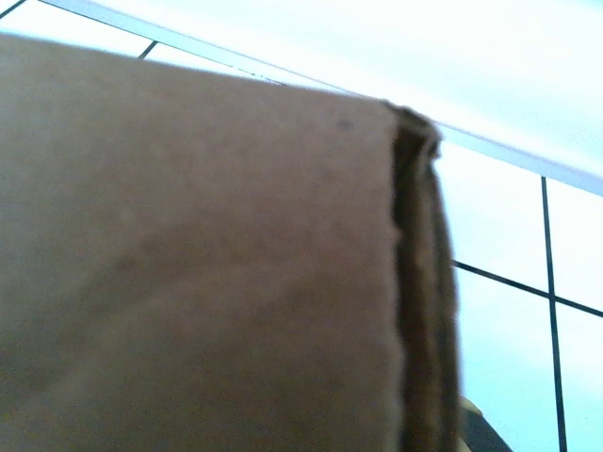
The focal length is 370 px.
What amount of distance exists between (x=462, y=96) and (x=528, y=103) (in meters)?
0.045

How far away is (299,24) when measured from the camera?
26.8 centimetres

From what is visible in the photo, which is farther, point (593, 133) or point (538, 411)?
point (593, 133)

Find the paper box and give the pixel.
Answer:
(208, 255)

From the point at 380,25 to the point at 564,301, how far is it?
0.212 m

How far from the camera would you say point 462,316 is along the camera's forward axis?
0.202 m

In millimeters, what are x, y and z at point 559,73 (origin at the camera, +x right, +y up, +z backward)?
(171, 104, -245)

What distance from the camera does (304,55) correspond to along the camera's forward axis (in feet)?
0.914

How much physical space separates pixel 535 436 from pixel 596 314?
0.291ft

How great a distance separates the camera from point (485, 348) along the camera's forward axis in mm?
195

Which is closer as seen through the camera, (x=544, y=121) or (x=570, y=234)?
(x=570, y=234)

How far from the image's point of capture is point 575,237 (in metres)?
0.244

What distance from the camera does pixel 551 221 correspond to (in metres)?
0.248

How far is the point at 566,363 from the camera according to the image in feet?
0.652

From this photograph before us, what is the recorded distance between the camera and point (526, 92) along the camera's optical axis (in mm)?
260

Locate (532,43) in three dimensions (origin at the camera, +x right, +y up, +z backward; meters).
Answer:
(0.148, 0.119, -0.235)

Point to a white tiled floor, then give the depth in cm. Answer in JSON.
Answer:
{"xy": [509, 358], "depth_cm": 19.5}

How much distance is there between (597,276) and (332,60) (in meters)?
0.230
